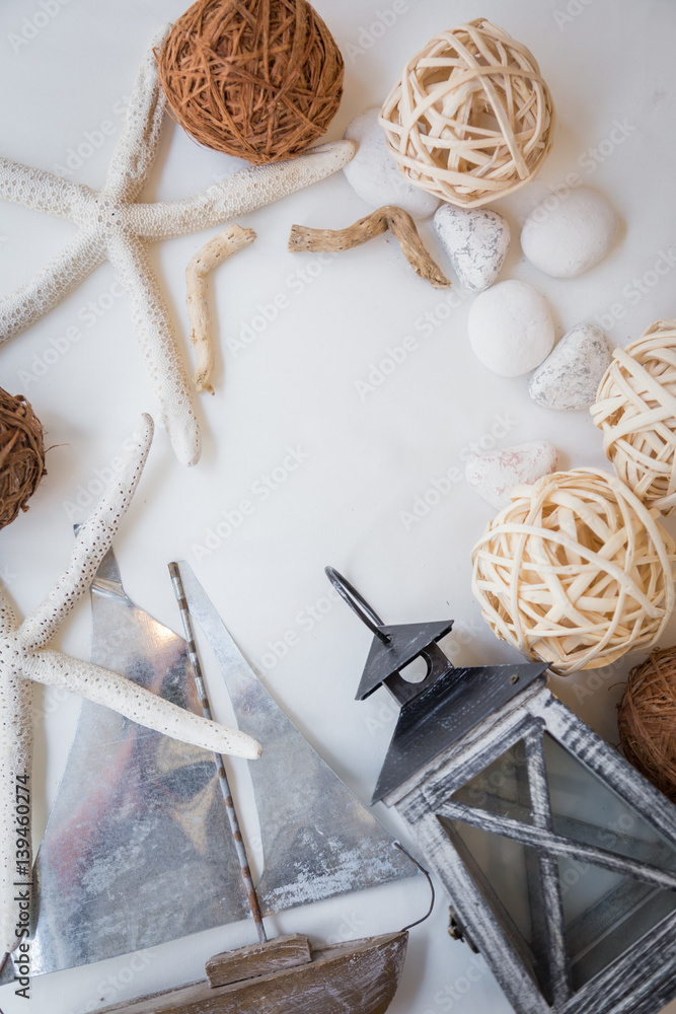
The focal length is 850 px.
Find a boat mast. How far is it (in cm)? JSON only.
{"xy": [218, 757], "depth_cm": 30.4}
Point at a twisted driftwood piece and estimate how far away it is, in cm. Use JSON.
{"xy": [200, 295], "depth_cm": 31.3}
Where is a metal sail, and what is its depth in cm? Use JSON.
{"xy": [131, 812], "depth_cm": 30.1}
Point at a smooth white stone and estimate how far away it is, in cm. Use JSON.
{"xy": [381, 170], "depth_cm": 31.2}
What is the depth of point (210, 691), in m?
0.311
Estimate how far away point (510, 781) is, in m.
0.250
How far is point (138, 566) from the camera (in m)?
0.314
